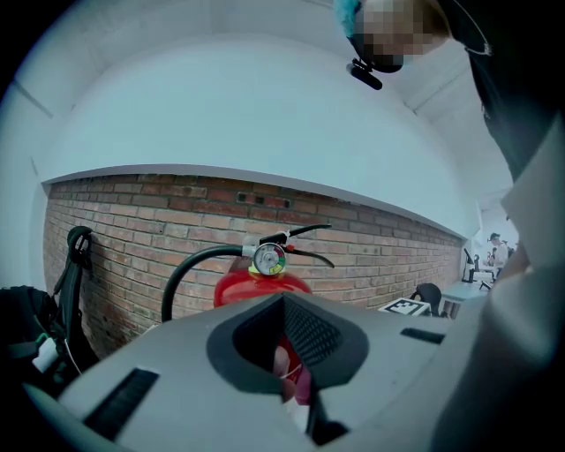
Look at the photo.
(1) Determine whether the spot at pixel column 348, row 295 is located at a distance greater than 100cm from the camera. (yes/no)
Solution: no
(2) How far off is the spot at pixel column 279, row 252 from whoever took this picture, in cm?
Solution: 15.3cm, roughly.
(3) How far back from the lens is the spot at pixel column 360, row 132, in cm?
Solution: I'd estimate 52.8cm.
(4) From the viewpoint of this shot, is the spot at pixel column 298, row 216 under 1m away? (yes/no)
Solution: yes
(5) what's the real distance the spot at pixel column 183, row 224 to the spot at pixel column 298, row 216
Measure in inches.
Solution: The distance is about 19.7in.
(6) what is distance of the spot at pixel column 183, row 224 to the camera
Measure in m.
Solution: The spot at pixel column 183, row 224 sits about 0.486m away.
